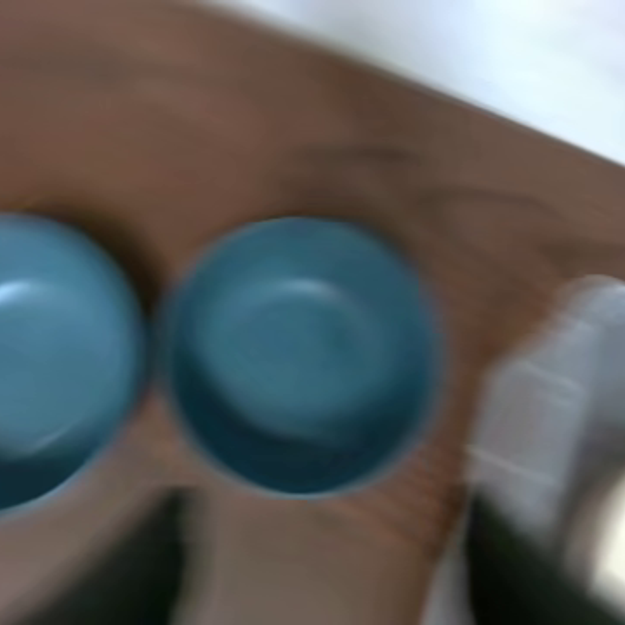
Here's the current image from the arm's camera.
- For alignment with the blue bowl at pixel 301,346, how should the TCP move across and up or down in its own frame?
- It's 0.007 m left and 0.126 m down.
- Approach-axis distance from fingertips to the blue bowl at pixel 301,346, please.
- Approx. 0.280 m.
